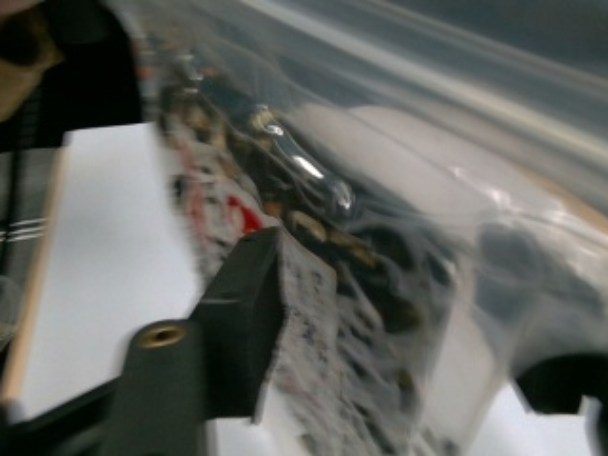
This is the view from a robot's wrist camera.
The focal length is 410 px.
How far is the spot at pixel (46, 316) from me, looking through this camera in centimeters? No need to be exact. 32 centimetres
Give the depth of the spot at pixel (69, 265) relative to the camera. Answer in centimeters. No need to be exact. 36 centimetres
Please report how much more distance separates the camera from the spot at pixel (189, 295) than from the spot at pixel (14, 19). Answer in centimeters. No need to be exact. 7 centimetres
